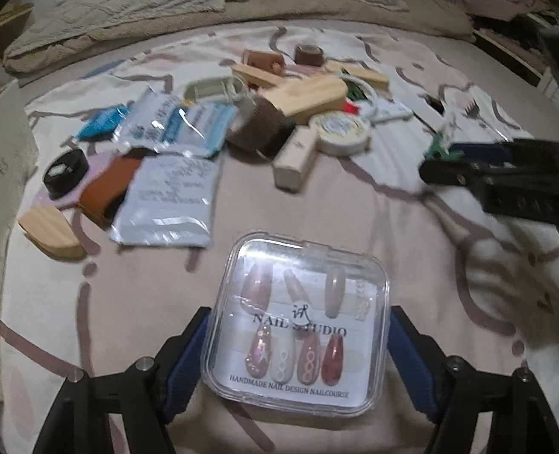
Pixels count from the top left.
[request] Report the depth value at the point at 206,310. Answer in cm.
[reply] It's roughly 10.6 centimetres from the lens.
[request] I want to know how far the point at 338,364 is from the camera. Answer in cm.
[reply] About 9.5 centimetres.
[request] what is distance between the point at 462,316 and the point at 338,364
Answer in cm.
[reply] Approximately 9.8 centimetres.
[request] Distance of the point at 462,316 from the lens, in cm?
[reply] Looks like 13.0 centimetres.
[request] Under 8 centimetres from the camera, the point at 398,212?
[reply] no
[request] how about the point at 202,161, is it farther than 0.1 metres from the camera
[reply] yes
